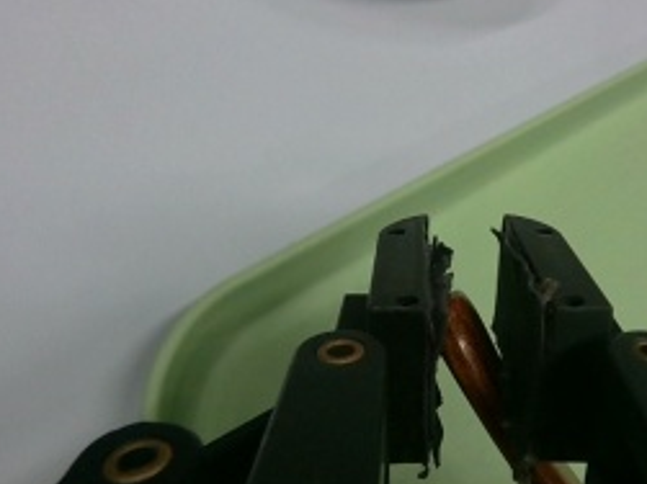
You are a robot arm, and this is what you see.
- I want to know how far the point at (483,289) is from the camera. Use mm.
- 147 mm
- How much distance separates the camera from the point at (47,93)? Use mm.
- 167 mm
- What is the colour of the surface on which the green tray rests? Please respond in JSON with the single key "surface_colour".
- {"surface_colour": "white"}
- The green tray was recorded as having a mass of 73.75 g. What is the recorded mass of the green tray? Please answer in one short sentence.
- The recorded mass of the green tray is 73.75 g.
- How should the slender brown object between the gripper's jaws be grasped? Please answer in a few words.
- Gently but firmly, without twisting.
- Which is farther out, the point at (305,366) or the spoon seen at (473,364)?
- the spoon seen at (473,364)
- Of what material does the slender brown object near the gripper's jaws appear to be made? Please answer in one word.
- Wood
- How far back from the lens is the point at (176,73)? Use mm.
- 179 mm
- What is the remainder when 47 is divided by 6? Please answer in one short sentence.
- The remainder is 5.
